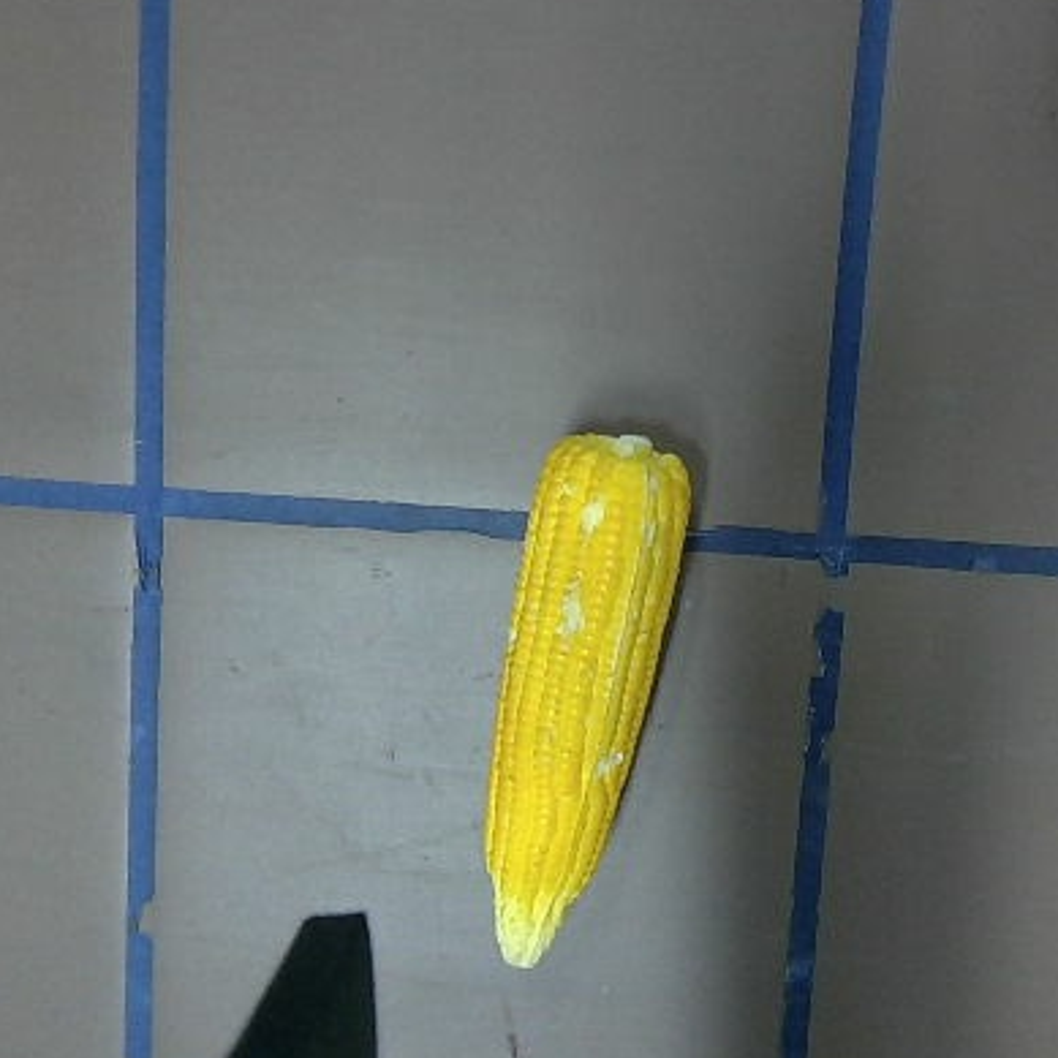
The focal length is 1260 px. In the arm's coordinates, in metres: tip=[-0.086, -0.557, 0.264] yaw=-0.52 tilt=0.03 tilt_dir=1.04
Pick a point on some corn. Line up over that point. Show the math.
Corn: at (607, 520)
Going straight down, the gripper lands at: (691, 578)
Error right in the picture ≈ -0.027 m
Error up in the picture ≈ 0.027 m
Picture right, in the arm's axes = (cos(yaw), sin(yaw)) = (cos(-0.52), sin(-0.52)) = (0.868, -0.497)
Picture up, in the arm's axes = (-sin(yaw), cos(yaw)) = (0.497, 0.868)
Move = error right × picture right + error up × picture up = -0.027 × (0.868, -0.497) + 0.027 × (0.497, 0.868) = (-0.010, 0.037) m
Goal = tip + move = (-0.086, -0.557) + (-0.010, 0.037) = (-0.096, -0.520) m
Distance to move = √((-0.010)² + 0.037²) = 0.038 m
Lined up before the move (within 0.02 m)? 0.038 ≥ 0.02, so no
